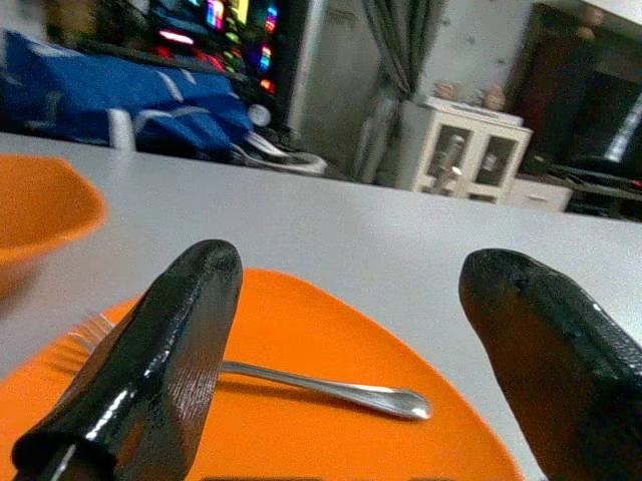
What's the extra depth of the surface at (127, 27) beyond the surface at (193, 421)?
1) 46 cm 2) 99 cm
2
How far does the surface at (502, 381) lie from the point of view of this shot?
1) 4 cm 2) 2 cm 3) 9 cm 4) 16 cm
3
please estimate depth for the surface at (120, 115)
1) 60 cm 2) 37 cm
1
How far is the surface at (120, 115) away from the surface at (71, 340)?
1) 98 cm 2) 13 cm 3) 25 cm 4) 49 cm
4
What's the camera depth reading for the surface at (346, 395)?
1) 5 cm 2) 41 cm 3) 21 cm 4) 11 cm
3
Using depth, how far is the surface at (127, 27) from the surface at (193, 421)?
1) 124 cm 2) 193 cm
1
